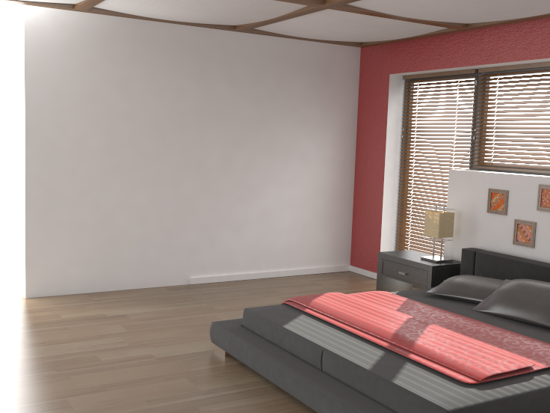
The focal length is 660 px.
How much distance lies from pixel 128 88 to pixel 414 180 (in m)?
2.91

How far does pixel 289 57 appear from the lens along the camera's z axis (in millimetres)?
6646

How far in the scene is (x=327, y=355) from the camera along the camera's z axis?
3.50m

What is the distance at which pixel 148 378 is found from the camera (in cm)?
384

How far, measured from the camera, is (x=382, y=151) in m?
6.79

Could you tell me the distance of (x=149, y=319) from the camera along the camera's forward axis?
5100 mm

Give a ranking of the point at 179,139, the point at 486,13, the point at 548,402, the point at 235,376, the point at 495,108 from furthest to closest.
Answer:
the point at 179,139, the point at 495,108, the point at 486,13, the point at 235,376, the point at 548,402

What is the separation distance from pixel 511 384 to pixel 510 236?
7.93ft

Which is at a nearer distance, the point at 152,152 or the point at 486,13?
the point at 486,13

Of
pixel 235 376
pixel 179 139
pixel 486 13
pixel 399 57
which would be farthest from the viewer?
pixel 399 57

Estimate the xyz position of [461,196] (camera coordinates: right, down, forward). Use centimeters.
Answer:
(162, -9, 574)

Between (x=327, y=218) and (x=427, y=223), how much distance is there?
1590 mm

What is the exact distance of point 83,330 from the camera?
475 centimetres

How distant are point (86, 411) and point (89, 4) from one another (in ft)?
9.96

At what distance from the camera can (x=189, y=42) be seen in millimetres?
6100

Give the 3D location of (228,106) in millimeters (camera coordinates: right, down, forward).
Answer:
(-448, -957, 6362)

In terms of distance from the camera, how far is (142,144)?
5.97m

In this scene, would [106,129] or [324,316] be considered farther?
[106,129]

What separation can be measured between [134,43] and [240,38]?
3.46 ft

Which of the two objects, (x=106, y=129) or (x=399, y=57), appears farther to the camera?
(x=399, y=57)

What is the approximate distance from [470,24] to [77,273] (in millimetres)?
3919

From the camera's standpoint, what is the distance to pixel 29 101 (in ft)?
17.9

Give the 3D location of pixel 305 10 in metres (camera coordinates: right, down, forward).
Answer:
(0.22, -1.45, 4.92)
